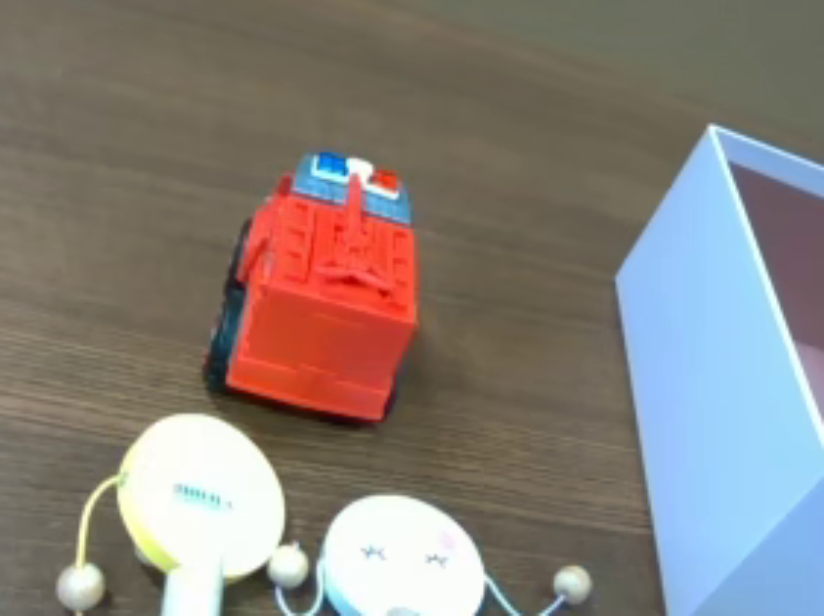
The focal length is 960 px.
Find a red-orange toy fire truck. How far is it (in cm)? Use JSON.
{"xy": [315, 321], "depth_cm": 27.6}
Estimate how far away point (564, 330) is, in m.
0.414
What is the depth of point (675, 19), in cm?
63.9
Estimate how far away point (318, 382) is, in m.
0.289
